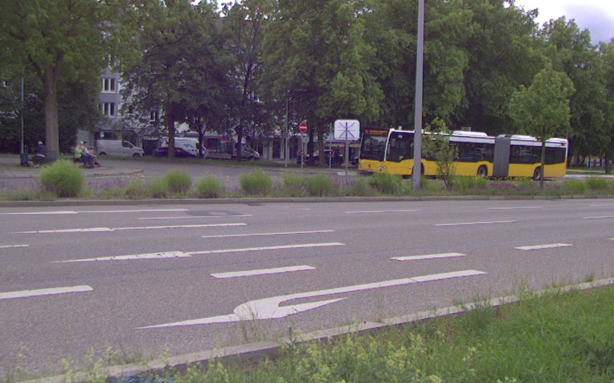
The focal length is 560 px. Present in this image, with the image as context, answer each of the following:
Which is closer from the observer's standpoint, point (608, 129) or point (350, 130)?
point (350, 130)

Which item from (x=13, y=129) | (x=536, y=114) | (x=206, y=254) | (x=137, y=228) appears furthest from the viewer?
(x=13, y=129)

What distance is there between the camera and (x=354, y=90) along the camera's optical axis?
119ft

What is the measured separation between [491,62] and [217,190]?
3340 centimetres

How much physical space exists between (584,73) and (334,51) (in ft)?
114

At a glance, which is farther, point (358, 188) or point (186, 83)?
point (186, 83)

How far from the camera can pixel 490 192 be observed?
2457 cm

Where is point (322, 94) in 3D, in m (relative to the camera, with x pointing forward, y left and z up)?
(36.41, -0.92, 6.07)

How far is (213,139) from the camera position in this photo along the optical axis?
57.7 metres

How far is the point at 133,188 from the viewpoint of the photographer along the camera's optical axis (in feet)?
51.1

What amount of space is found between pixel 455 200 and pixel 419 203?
246 centimetres

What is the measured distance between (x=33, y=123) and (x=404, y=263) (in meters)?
40.8

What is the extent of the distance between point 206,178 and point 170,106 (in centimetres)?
2889

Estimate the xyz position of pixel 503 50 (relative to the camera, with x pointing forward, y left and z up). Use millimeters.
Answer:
(43916, -14680, 10276)

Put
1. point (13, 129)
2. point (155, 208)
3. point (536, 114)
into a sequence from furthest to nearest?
1. point (13, 129)
2. point (536, 114)
3. point (155, 208)

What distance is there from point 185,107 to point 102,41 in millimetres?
14001

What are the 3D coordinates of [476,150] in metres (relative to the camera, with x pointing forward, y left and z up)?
(39.32, -11.25, 2.73)

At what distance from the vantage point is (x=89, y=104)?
1831 inches

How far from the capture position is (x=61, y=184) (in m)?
15.0

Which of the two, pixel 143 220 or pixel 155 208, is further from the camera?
pixel 155 208

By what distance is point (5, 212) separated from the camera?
10.9 metres

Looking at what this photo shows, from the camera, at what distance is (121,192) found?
1524 centimetres

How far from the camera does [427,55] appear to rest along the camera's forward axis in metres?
38.8
